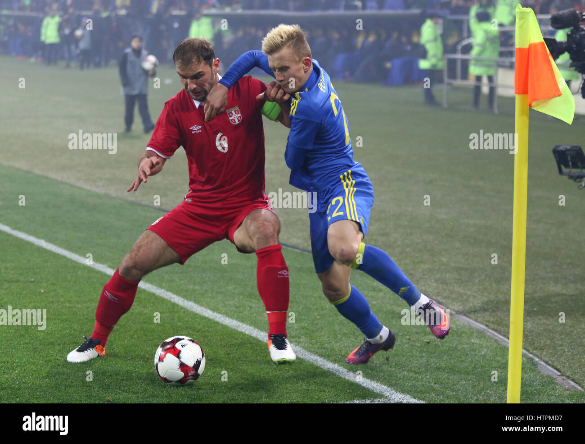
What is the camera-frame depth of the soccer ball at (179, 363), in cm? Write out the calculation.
Edge pixels: (153, 360), (205, 360)
Physical span parallel to the image plane ~ 28.0 cm
Apparent span = 205 - 153 = 52 px
Focal length ~ 740 px
Distance from the camera = focal length * physical span / apparent span = 740 * 28.0 / 52 = 398.5 cm
